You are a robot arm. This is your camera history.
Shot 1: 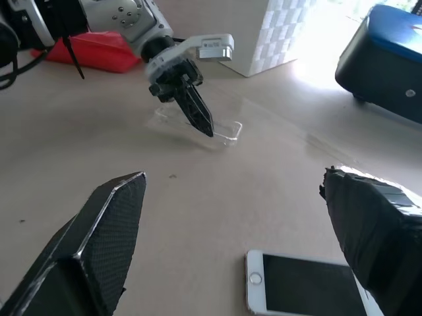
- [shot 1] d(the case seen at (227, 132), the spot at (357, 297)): 24.4 centimeters.
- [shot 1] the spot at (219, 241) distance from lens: 24.7 centimeters.
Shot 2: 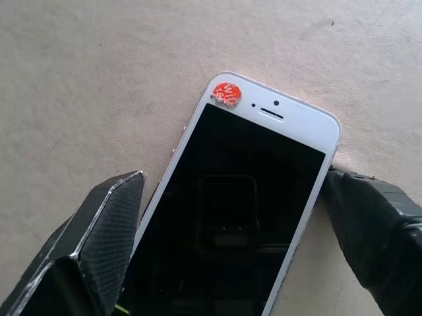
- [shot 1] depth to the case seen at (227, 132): 37.6 centimeters.
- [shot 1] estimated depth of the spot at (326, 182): 10.0 centimeters.
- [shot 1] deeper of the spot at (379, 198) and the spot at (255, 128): The spot at (255, 128).
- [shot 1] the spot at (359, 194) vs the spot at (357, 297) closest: The spot at (359, 194).
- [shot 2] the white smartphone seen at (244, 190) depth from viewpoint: 10.0 centimeters.
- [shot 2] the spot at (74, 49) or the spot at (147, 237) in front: The spot at (147, 237).
